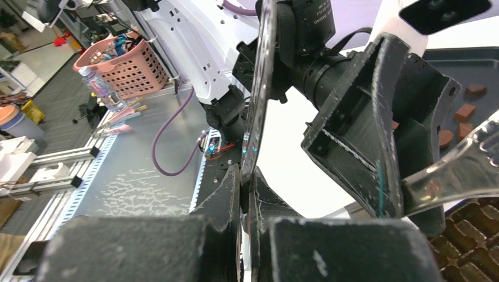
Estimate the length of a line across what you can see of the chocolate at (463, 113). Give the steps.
True size ≈ 4.0 cm
Endpoints: (458, 121), (471, 104)
Size in pixels = √((471 - 458)² + (121 - 104)²) = 21 px
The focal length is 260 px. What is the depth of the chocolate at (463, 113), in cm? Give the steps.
Distance from the camera = focal length × true size / size in pixels = 260 × 4.0 / 21 = 49.5 cm
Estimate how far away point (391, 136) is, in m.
0.163
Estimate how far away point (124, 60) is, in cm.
79.6
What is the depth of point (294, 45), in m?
0.243
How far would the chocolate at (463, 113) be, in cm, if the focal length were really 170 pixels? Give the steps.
Distance from the camera = focal length × true size / size in pixels = 170 × 4.0 / 21 = 32.4 cm
